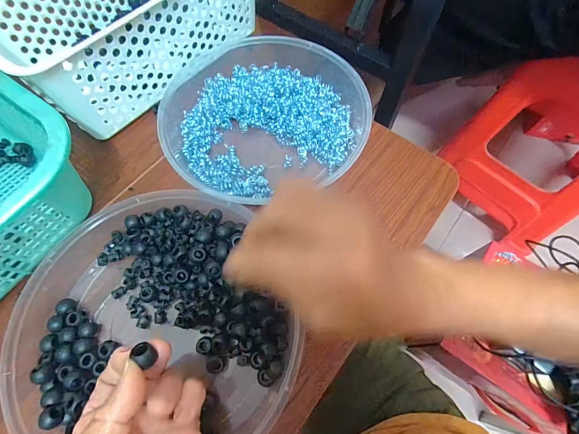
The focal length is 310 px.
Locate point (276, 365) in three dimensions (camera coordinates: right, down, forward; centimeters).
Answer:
(-1.0, 12.2, 25.3)

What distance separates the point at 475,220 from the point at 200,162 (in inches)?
33.48

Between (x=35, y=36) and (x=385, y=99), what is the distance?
50.7 cm

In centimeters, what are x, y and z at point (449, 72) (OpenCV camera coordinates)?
(49.6, -44.7, 95.6)

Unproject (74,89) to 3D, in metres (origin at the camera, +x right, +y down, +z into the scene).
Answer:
(-0.211, -0.124, 0.302)

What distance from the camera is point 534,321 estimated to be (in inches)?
7.95

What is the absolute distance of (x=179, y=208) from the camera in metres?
0.305

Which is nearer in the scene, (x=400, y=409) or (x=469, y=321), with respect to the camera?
(x=469, y=321)

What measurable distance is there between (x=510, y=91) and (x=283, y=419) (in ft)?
2.496

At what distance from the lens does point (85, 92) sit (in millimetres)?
311

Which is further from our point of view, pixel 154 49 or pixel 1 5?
pixel 1 5

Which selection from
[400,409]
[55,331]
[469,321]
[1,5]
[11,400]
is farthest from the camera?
[1,5]

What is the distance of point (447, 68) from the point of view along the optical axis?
37.59 inches

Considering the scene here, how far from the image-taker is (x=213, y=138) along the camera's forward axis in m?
0.363

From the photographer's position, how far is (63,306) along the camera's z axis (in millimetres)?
277

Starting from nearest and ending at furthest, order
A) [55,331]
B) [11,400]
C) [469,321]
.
[469,321] → [11,400] → [55,331]

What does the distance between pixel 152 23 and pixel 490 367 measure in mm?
612

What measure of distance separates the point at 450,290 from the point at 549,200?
0.713m

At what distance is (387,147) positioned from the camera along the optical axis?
0.363m

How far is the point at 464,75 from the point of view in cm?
92.2

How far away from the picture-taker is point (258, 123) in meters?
0.369

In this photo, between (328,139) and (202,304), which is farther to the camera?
(328,139)

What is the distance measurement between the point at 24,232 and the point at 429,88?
112.1 centimetres
